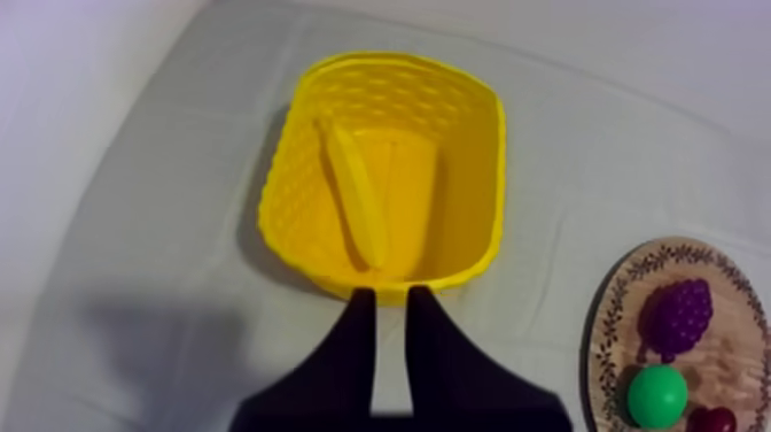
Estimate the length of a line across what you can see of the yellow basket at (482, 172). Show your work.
Real size ≈ 19.7 cm
Edge pixels: (272, 159), (502, 195)
Size in the image = sqrt((502 - 272)^2 + (195 - 159)^2) = 233 px
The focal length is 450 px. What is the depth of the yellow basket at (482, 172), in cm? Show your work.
Distance from the camera = focal length * real size / size in the image = 450 * 19.7 / 233 = 38.0 cm
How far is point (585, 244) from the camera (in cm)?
49.0
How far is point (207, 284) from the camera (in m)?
0.43
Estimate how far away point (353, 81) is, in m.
0.45
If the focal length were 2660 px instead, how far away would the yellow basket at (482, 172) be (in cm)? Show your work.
Distance from the camera = focal length * real size / size in the image = 2660 * 19.7 / 233 = 224.9 cm
